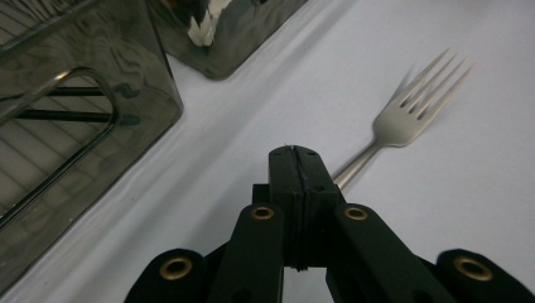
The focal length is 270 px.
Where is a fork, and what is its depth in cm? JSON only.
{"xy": [408, 115], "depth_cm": 16.0}
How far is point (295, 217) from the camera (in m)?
0.075
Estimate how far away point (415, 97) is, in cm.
16.7
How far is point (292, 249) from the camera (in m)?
0.076
